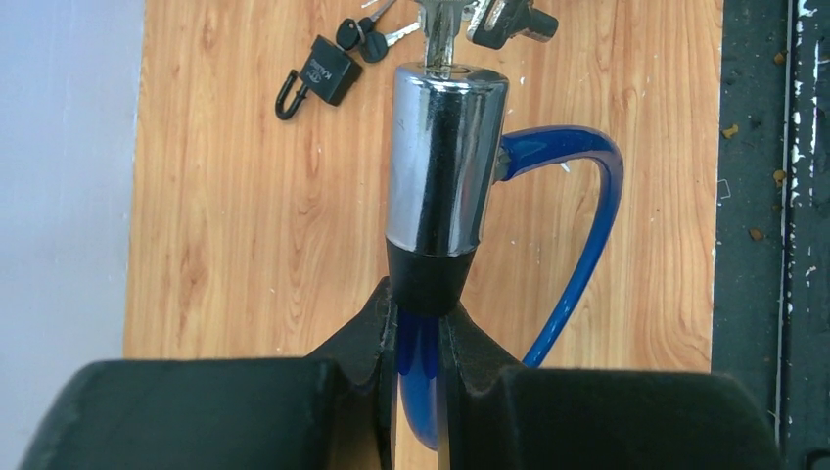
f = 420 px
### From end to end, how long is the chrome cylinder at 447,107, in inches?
roughly 1.6 inches

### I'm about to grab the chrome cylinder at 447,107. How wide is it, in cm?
roughly 2.2 centimeters

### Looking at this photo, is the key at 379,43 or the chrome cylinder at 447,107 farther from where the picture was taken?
the key

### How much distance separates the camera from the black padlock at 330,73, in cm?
roughly 41.3 centimeters

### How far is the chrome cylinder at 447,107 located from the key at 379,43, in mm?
roughly 369 millimeters

